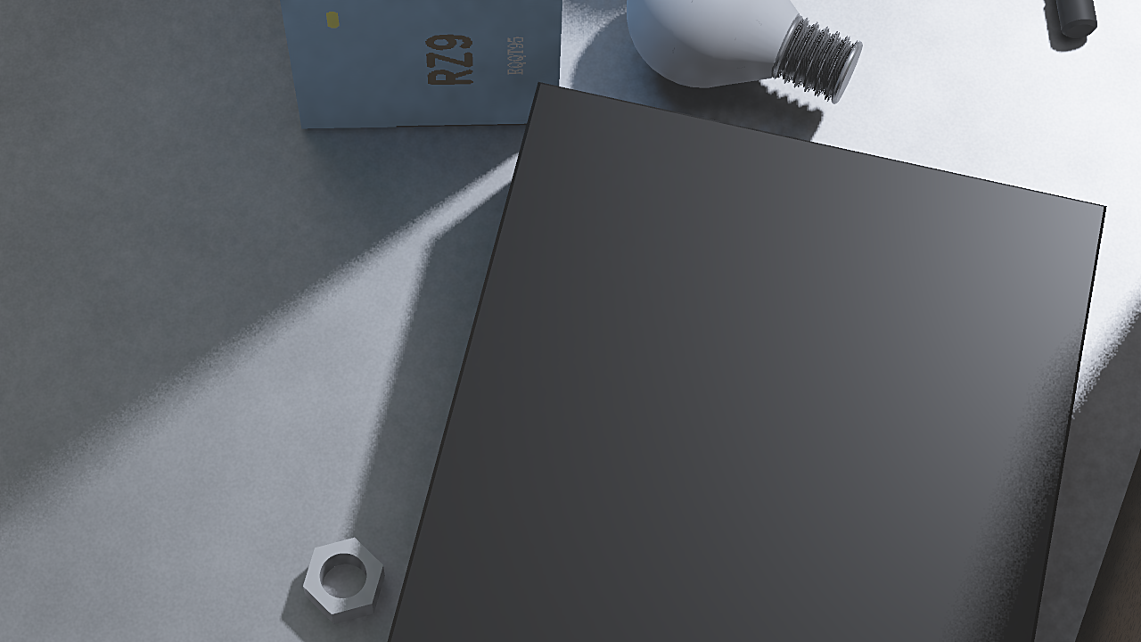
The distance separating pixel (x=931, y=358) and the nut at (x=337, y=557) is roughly 14.0 centimetres.
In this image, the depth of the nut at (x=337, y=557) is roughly 56.7 centimetres.
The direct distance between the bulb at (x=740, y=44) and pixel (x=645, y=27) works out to 2.3 centimetres.
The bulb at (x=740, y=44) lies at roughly 59.4 centimetres from the camera.
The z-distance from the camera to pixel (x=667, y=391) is 54.5 centimetres.
